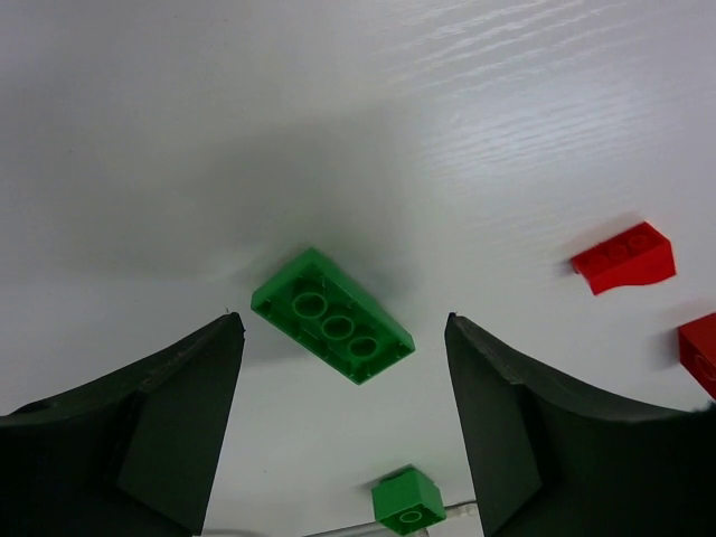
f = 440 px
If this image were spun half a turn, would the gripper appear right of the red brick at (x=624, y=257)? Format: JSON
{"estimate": "yes"}

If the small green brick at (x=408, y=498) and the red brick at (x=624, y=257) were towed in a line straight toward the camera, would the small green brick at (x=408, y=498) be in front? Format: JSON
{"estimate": "no"}

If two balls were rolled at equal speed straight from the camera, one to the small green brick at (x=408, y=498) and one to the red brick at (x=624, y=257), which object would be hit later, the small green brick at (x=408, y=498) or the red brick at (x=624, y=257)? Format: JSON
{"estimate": "the small green brick"}

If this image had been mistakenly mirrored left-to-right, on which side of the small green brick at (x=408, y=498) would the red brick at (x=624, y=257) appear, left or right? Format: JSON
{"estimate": "left"}

